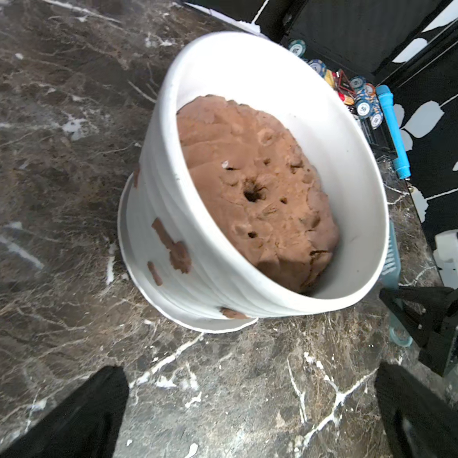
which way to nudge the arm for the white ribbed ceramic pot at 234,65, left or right Left, I think.
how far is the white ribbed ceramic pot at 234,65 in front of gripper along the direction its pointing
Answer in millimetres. 192 mm forward.
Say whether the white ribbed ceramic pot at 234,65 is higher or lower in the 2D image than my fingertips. In the 2D image, the white ribbed ceramic pot at 234,65 appears higher than the fingertips.
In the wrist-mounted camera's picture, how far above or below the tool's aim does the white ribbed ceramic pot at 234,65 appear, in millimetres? You need 101 mm up.
